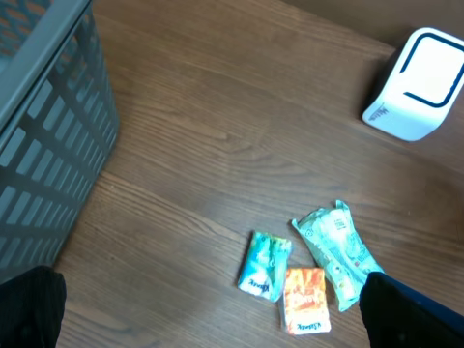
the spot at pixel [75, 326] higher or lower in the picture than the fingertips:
lower
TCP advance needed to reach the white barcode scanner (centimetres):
34.2
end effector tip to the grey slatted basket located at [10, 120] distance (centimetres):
13.8
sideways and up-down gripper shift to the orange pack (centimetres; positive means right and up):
+11.4, -23.0
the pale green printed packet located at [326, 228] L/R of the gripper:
right
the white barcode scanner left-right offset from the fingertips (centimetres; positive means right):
+26.8
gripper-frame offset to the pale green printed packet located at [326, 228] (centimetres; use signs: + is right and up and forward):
+15.0, -16.8, +26.3
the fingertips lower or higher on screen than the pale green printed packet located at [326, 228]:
lower
